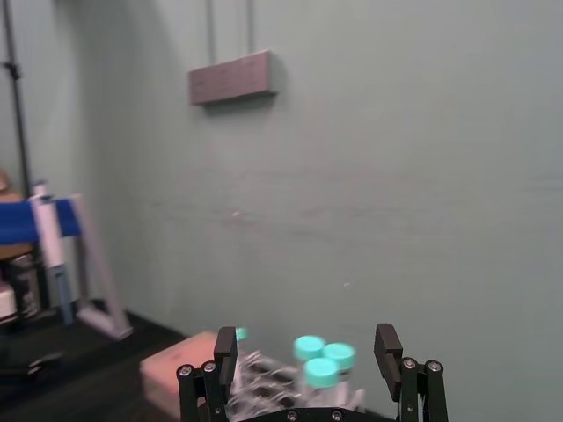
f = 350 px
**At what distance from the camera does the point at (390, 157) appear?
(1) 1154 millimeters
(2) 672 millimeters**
(2)

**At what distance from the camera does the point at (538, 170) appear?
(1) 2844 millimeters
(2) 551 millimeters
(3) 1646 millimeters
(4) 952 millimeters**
(2)

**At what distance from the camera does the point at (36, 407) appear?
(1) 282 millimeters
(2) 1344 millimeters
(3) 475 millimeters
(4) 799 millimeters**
(3)

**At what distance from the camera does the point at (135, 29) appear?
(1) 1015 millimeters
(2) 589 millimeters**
(1)

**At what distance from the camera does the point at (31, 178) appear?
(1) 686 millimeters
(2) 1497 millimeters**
(2)

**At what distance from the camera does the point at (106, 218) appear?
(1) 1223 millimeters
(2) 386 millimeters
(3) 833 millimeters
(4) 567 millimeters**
(1)

